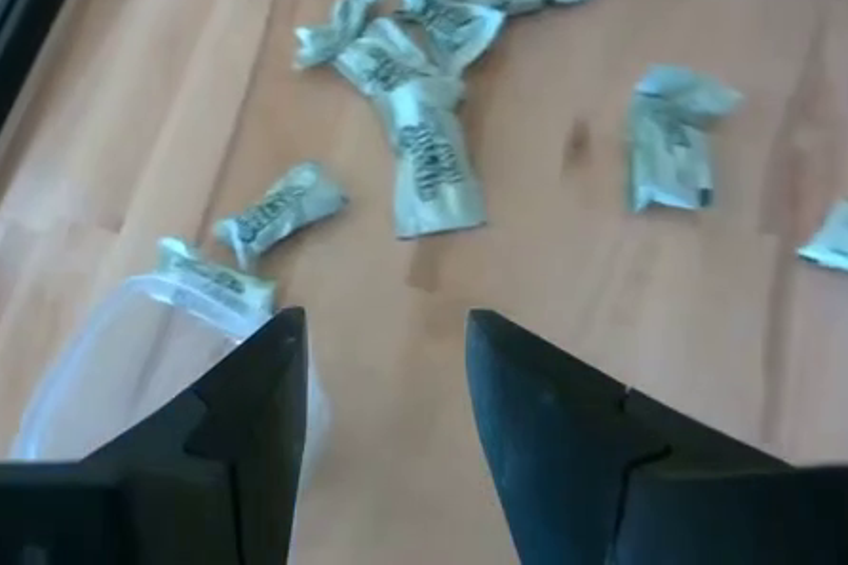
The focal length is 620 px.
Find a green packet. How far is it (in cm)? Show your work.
Pixel: (303, 200)
Endpoints: (233, 248), (330, 178)
Apparent size = √((330 - 233)² + (248 - 178)²) = 120 px
Actual size ≈ 4.7 cm
Distance = focal length · actual size / apparent size = 620 · 4.7 / 120 = 24.3 cm
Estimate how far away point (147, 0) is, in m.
0.317
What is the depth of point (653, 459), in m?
0.058
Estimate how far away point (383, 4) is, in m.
0.270
